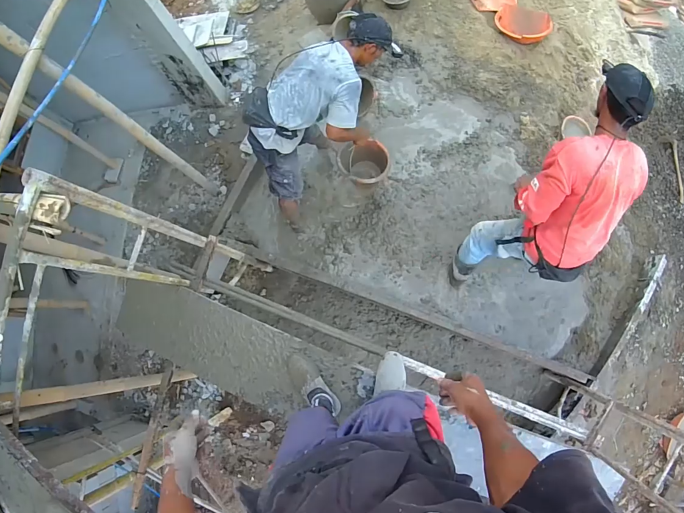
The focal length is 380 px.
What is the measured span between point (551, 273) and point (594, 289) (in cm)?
102.2

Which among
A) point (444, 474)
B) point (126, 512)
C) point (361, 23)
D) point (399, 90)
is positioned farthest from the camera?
point (399, 90)

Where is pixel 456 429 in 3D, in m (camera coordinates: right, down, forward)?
(0.464, 0.662, 1.309)

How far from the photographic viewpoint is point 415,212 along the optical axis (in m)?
2.168

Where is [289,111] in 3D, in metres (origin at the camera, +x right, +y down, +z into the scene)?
(-0.208, -0.615, 1.496)

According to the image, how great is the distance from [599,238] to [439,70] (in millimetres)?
1674

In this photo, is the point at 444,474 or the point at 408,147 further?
the point at 408,147

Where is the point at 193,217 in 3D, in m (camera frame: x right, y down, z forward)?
(-1.063, -0.298, 2.559)

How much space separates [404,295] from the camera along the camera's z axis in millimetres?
2018

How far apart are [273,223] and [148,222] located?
1.103 meters

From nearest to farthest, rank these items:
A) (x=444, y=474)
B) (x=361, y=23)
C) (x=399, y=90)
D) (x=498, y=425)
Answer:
1. (x=444, y=474)
2. (x=498, y=425)
3. (x=361, y=23)
4. (x=399, y=90)

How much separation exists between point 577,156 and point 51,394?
1.999 metres

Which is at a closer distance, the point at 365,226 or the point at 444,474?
the point at 444,474

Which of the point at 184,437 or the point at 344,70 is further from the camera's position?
the point at 344,70

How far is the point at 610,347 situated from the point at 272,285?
2220mm

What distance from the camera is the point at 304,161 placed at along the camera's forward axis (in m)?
2.332

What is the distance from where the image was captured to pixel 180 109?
2667mm

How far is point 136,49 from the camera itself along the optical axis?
1.946m

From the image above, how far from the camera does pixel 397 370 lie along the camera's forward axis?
126.9cm

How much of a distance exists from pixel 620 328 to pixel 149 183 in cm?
350.4

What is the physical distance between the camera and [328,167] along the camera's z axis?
2.358m

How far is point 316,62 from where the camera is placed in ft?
4.615

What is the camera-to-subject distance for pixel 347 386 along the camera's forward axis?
1.301 m
